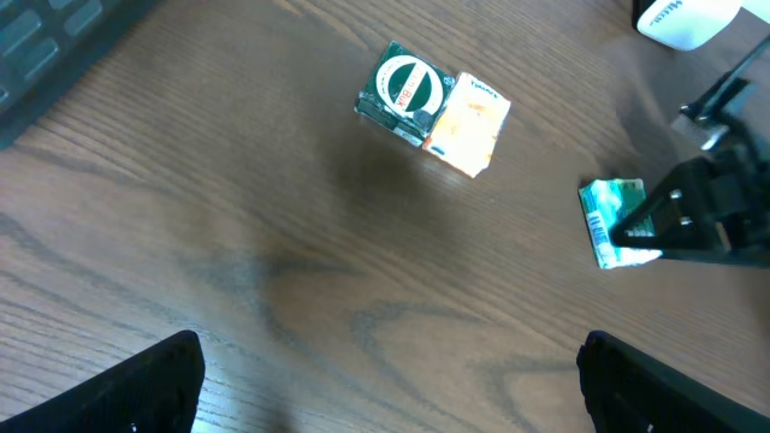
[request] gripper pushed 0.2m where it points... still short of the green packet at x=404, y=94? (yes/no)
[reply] Yes
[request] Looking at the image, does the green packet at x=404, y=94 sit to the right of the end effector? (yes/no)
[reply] Yes
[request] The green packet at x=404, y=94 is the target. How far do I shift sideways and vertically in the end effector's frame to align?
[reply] 0.014m right, 0.024m up
